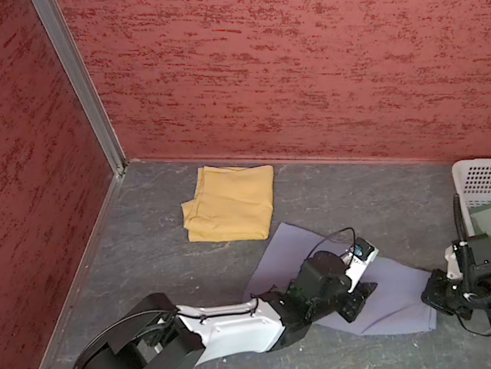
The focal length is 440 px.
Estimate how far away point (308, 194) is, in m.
1.183
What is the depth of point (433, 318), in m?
0.878
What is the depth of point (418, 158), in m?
1.283
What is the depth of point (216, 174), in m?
1.194
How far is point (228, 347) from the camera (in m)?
0.567
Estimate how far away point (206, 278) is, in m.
1.014
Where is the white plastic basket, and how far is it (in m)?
(475, 182), 1.144 m
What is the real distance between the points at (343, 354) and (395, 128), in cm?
60.4
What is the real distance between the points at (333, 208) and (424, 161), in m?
0.332
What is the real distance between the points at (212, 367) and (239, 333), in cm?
36.1
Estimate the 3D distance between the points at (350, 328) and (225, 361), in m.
0.261
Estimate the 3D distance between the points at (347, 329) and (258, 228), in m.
0.325
